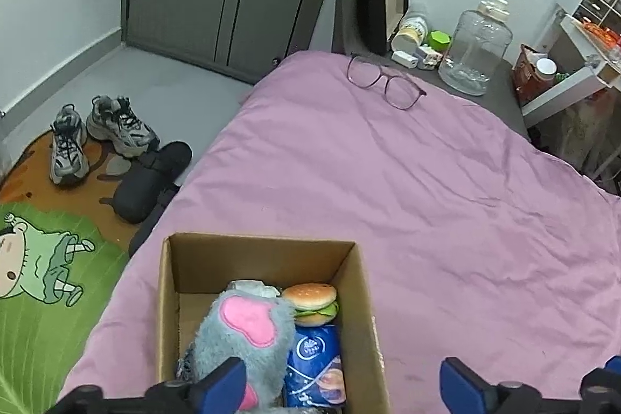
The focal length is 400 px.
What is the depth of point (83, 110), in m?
1.002
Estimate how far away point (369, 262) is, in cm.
43.1
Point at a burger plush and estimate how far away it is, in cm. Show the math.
Pixel: (314, 301)
Endpoints: (308, 283), (312, 326)
Size in pixels = sqrt((312 - 308)^2 + (326 - 283)^2) = 43 px
Physical size ≈ 3.7 cm
Depth = focal length * physical size / size in pixels = 400 * 3.7 / 43 = 34.4 cm
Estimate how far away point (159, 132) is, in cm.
105.0
